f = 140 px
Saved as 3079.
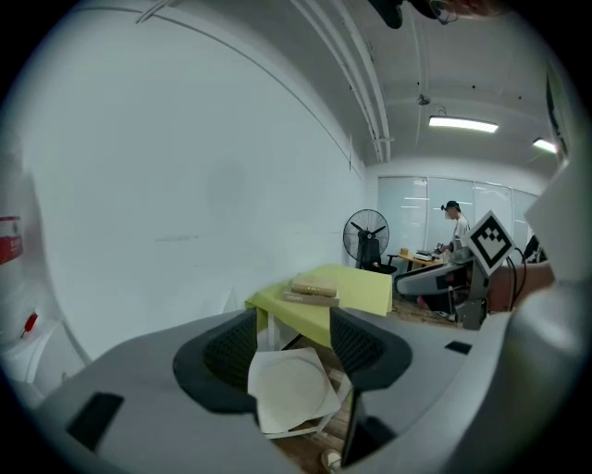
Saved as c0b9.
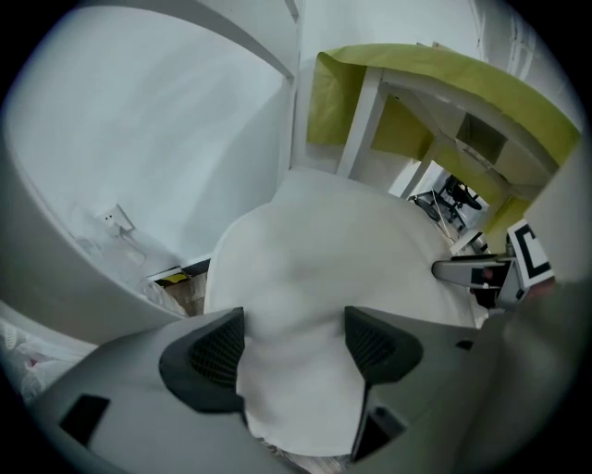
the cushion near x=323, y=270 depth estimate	131 millimetres.
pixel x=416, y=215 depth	228 millimetres.
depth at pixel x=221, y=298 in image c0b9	104 millimetres.
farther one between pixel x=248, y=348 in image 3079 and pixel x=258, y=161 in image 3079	Pixel x=258, y=161 in image 3079.
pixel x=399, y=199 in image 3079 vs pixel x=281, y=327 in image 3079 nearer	Pixel x=281, y=327 in image 3079.
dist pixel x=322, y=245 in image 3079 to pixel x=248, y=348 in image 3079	1330 millimetres.
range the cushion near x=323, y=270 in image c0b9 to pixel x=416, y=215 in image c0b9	248 millimetres.
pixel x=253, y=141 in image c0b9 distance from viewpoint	299 millimetres.
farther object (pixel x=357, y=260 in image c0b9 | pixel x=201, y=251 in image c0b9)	Pixel x=201, y=251 in image c0b9.
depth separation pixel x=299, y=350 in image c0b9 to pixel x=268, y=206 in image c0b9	83 millimetres.
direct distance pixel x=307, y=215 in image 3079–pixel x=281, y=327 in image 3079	910 millimetres.
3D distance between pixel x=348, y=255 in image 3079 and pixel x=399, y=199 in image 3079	1873 millimetres.
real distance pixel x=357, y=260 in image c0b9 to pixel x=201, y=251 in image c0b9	544 millimetres.
